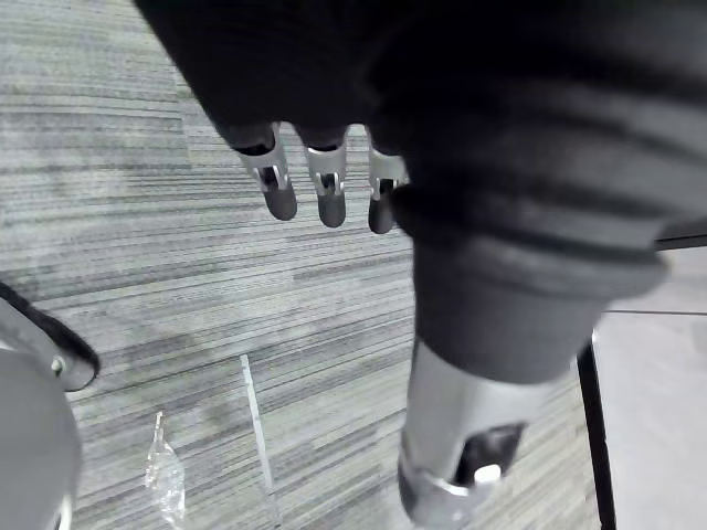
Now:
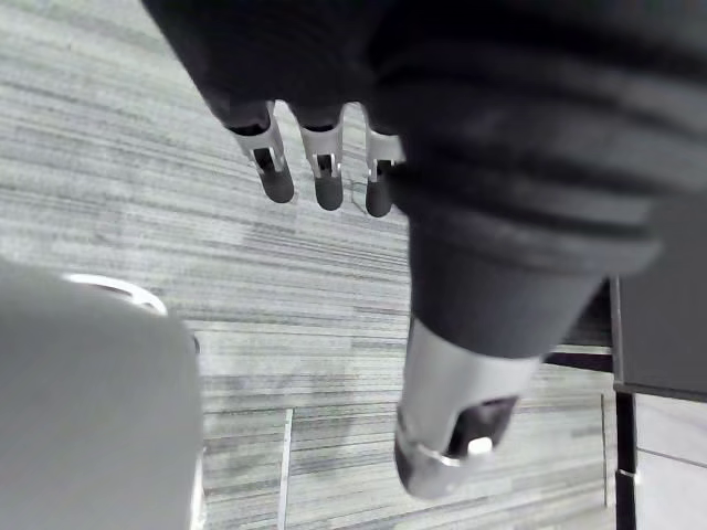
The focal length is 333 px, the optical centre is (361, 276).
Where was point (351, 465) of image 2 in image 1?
[322, 389]
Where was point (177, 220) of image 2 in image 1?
[38, 181]
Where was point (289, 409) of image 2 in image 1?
[243, 355]
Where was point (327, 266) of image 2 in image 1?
[244, 200]
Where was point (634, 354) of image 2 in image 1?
hidden
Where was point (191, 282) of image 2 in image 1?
[83, 250]
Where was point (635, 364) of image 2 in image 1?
hidden
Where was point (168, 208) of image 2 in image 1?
[22, 169]
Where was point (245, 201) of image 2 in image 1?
[119, 141]
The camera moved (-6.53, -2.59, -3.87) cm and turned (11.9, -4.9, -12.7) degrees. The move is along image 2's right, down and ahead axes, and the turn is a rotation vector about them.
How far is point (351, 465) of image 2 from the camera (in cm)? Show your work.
Same point in image 1: (322, 389)
Lens distortion: small
Without the rotation = (322, 389) rotated by (-11.9, 4.9, 12.7) degrees = (314, 461)
Parallax in x = 314 - 351 = -37 px
Pixels from centre = 314 - 361 = -47 px
Depth = (focal length × move right - pixels from centre × move ahead) / parallax = (333 × (-6.53) - (-47) × (-3.87)) / (-37) = (-2174.49 - 181.89) / (-37) = -2356.38 / (-37) = 63.7 cm
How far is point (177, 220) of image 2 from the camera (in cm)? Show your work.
Same point in image 1: (38, 181)
Lens distortion: small
Without the rotation = (38, 181) rotated by (-11.9, 4.9, 12.7) degrees = (121, 199)
Parallax in x = 121 - 177 = -56 px
Pixels from centre = 121 - 361 = -240 px
Depth = (focal length × move right - pixels from centre × move ahead) / parallax = (333 × (-6.53) - (-240) × (-3.87)) / (-56) = (-2174.49 - 928.8) / (-56) = -3103.29 / (-56) = 55.4 cm
